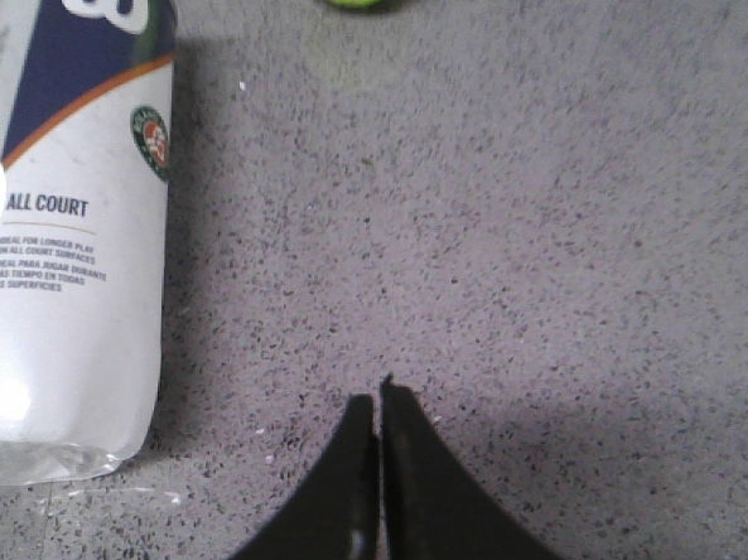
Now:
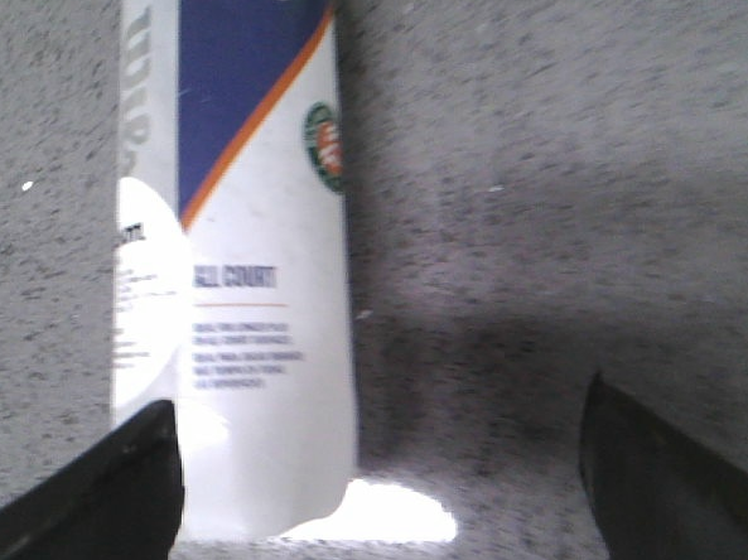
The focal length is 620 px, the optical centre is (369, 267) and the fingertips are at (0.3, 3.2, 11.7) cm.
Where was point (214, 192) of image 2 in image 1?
[39, 141]
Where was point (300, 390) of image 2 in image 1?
[99, 303]
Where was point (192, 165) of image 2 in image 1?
[23, 122]
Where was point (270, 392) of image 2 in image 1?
[66, 297]
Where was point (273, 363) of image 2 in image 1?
[73, 275]
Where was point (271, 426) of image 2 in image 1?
[64, 329]
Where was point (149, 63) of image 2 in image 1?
[0, 59]
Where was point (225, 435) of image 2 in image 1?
[12, 326]
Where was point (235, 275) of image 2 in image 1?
[47, 202]
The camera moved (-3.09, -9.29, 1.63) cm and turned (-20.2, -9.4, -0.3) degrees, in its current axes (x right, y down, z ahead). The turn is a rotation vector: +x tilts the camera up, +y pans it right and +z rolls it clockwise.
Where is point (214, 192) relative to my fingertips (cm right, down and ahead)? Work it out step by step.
Match in image 1: (39, 141)
Lens distortion: small
Without the rotation = (39, 141) rotated by (20.2, 9.4, 0.3) degrees = (126, -97)
Parallax in y = -97 − 192 = -289 px
Pixels from centre = -97 − 267 = -364 px
Depth = (focal length × move down − pixels from centre × move ahead) ÷ parallax = (620 × (-9.29) − (-364) × 1.63) ÷ (-289) = (-5759.8 − (-593.32)) ÷ (-289) = -5166.48 ÷ (-289) = 17.9 cm
Right of the camera = (x − centre x) × depth ÷ focal length = (214 − 369) × 17.9 ÷ 620 = -4.5 cm
Down from the camera = (y − centre y) × depth ÷ focal length = (192 − 267) × 17.9 ÷ 620 = -2.2 cm
From the fingertips = (right, down, depth) − fingertips = (-4.5, -2.2, 17.9) − (0.3, 3.2, 11.7) = (-4.8, -5.4, 6.2) cm
Would the fingertips close on that exact spot? no
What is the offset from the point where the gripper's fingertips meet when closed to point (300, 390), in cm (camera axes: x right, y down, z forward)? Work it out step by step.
Match in image 1: (99, 303)
Lens distortion: small
Without the rotation = (99, 303) rotated by (20.2, 9.4, 0.3) degrees = (206, 82)
Parallax in y = 82 − 390 = -308 px
Pixels from centre = 82 − 267 = -185 px
Depth = (focal length × move down − pixels from centre × move ahead) ÷ parallax = (620 × (-9.29) − (-185) × 1.63) ÷ (-308) = (-5759.8 − (-301.55)) ÷ (-308) = -5458.25 ÷ (-308) = 17.7 cm
Right of the camera = (x − centre x) × depth ÷ focal length = (300 − 369) × 17.7 ÷ 620 = -2.0 cm
Down from the camera = (y − centre y) × depth ÷ focal length = (390 − 267) × 17.7 ÷ 620 = 3.5 cm
From the fingertips = (right, down, depth) − fingertips = (-2.0, 3.5, 17.7) − (0.3, 3.2, 11.7) = (-2.3, 0.3, 6.0) cm
Would the fingertips close on that exact spot? no
